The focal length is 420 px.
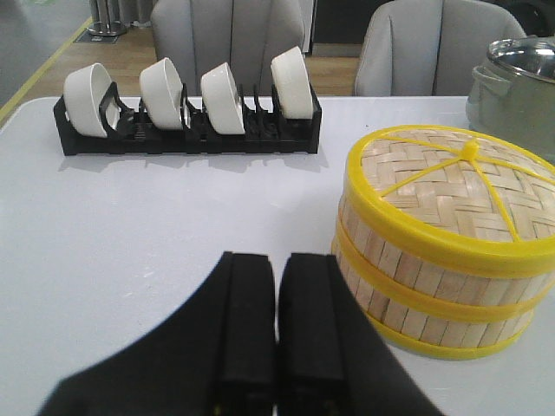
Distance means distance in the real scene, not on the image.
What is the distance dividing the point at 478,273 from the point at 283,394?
0.309 m

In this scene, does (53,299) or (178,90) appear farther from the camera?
(178,90)

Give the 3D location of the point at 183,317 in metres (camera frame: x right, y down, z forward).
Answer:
(-0.018, 0.025, 0.082)

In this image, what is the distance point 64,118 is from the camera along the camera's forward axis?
2.090 ft

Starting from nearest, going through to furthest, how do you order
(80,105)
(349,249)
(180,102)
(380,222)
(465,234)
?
(465,234)
(380,222)
(349,249)
(80,105)
(180,102)

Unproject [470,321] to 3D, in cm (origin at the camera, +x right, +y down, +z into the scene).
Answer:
(17.0, 11.8, 37.9)

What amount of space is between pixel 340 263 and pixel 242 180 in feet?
0.778

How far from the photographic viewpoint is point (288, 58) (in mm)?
662

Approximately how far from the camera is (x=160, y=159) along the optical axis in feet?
2.197

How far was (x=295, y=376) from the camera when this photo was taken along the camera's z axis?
2.85 inches

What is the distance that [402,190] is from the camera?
38.1 cm

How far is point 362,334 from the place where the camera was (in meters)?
0.082

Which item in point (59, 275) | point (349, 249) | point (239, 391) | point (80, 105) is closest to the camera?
point (239, 391)

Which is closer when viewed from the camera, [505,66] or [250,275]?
[250,275]

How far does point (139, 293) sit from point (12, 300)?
12.4 cm

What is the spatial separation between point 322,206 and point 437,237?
0.868 feet

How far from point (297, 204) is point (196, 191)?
0.146 meters

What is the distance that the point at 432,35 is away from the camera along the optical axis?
1047 millimetres

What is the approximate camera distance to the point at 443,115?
0.857 m

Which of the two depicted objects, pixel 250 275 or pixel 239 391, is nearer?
pixel 239 391

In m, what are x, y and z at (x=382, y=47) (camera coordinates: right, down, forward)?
(0.248, -0.335, 1.012)

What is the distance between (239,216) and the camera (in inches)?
22.42

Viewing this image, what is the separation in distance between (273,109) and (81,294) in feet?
1.480
